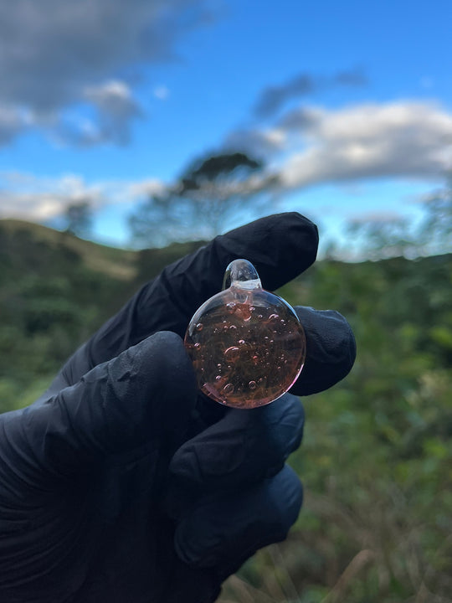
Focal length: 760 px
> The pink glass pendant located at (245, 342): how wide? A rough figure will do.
It measures about 3 centimetres.
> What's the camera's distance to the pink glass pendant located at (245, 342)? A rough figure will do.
19 centimetres or so.
